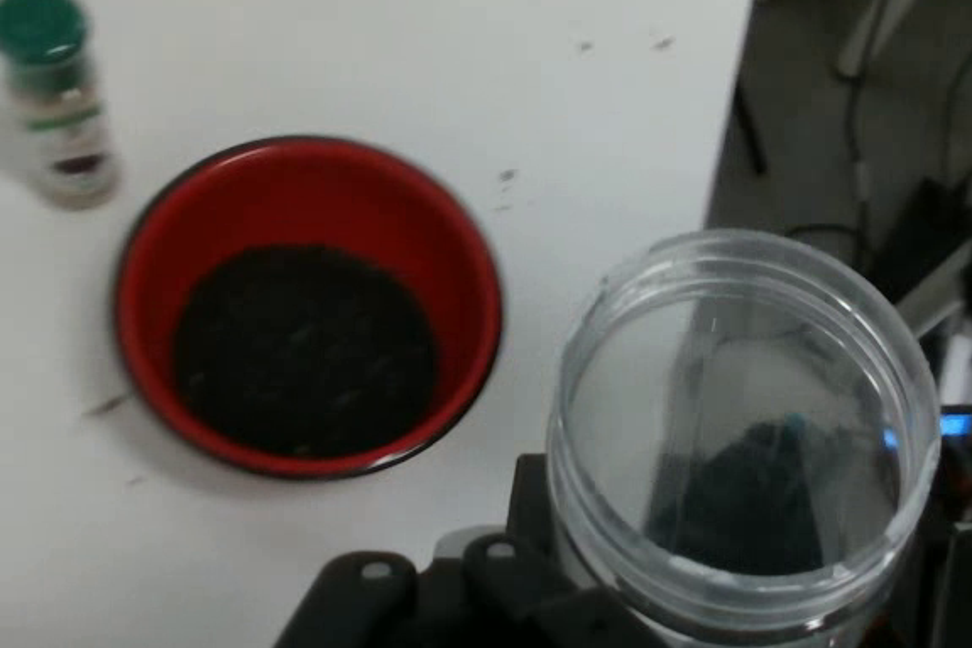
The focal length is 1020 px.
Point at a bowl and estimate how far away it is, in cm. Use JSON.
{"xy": [308, 302], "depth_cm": 44.0}
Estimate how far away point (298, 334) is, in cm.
42.7
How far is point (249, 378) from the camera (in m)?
0.411
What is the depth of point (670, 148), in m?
0.553
